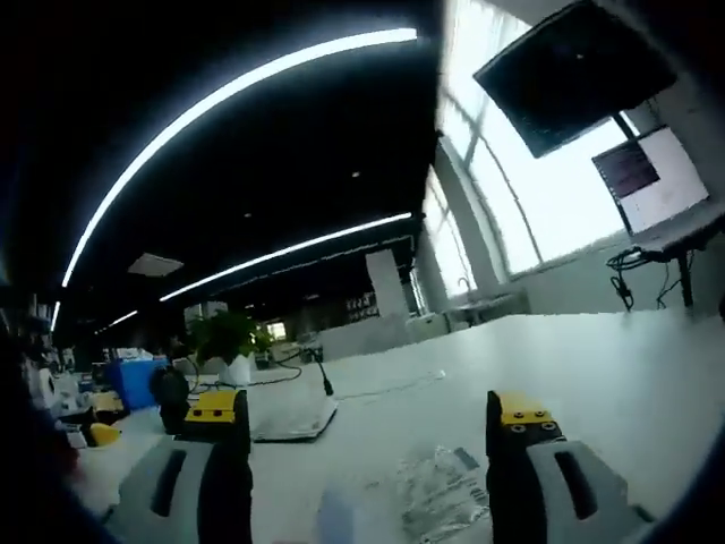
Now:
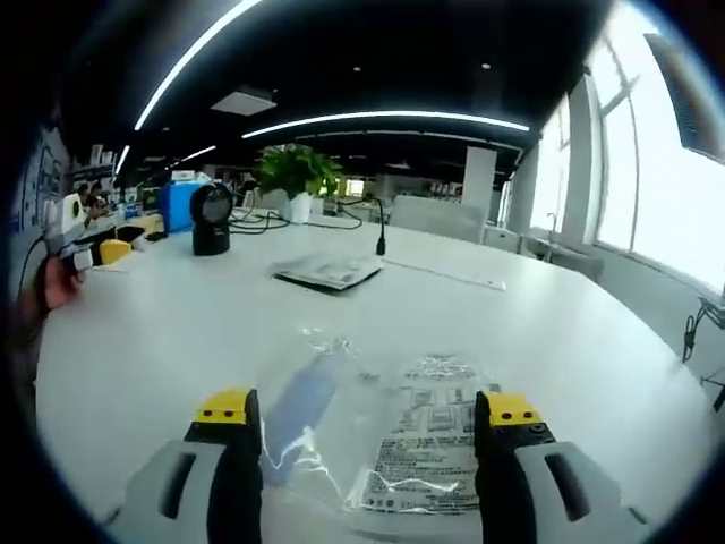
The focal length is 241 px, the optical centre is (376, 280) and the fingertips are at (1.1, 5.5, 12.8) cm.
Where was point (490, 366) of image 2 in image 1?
[468, 442]
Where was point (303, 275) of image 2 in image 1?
[278, 434]
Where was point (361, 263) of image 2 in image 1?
[320, 408]
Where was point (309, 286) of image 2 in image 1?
[288, 441]
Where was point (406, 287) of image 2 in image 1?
[366, 413]
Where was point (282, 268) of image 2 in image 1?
[257, 432]
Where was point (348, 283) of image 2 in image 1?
[318, 430]
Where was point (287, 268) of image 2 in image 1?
[261, 431]
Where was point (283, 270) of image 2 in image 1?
[259, 434]
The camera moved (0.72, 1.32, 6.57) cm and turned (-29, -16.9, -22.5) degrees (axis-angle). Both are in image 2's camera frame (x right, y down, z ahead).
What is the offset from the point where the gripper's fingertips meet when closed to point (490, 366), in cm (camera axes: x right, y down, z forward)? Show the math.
In image 1: (468, 442)
Lens distortion: too large to triangulate
Depth by eye: about 17.8 cm
Right of the camera: about 9.5 cm
Down from the camera: about 7.3 cm
From the fingertips = (right, down, depth) - fingertips = (9.5, 7.3, 17.8) - (1.1, 5.5, 12.8) = (8.4, 1.8, 5.0) cm
Between the fingers? no
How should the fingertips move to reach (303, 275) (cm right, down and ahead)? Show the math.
In image 1: (278, 434)
Lens distortion: too large to triangulate
Depth by eye: about 30.8 cm
Right of the camera: about -9.8 cm
Down from the camera: about -0.6 cm
From the fingertips = (right, down, depth) - fingertips = (-9.8, -0.6, 30.8) - (1.1, 5.5, 12.8) = (-10.9, -6.1, 18.0) cm
Between the fingers? no
